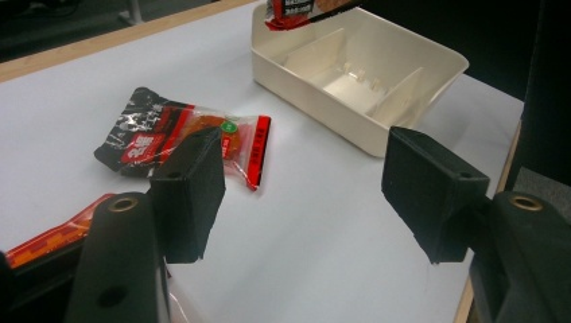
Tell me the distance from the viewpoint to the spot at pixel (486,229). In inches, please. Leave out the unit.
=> 2.8
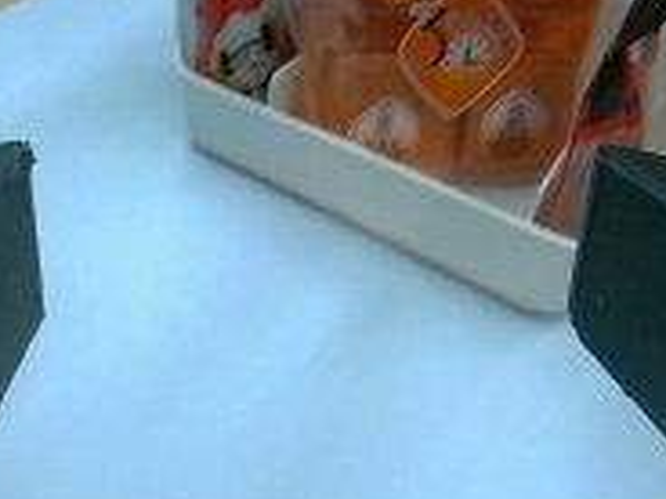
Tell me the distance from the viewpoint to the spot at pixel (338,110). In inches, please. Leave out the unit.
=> 14.0
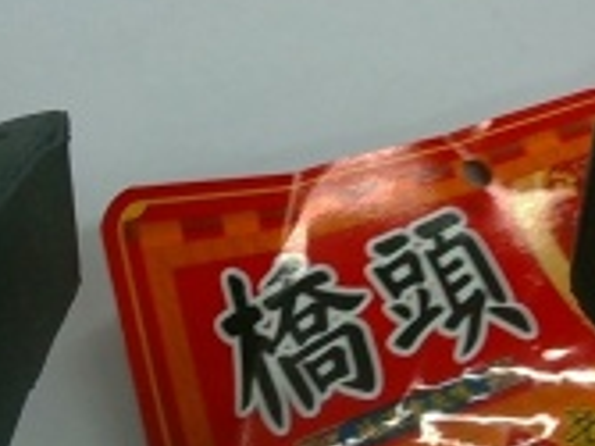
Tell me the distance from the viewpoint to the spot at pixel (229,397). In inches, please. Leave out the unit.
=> 5.6
